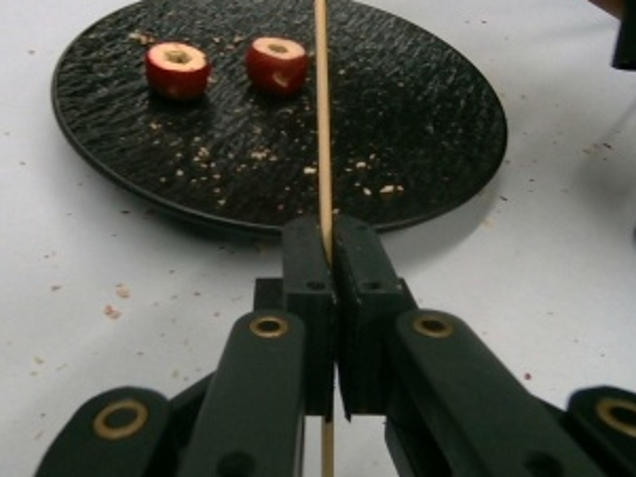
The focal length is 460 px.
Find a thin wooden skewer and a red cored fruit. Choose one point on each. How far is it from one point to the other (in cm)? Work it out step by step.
Thin wooden skewer: pixel (328, 233), depth ≈ 10.0 cm
Red cored fruit: pixel (275, 55), depth ≈ 21.6 cm
Offset in the image plane ≈ 8.3 cm
Depth offset = 21.6 - 10.0 = 11.6 cm
Straight-line distance = √(offset in the image plane² + depth offset²) = √(8.3² + 11.6²) = 14.3 cm
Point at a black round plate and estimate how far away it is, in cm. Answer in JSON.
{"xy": [212, 155], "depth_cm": 19.0}
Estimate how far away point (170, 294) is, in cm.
15.6
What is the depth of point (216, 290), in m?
0.159
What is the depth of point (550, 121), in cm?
25.8
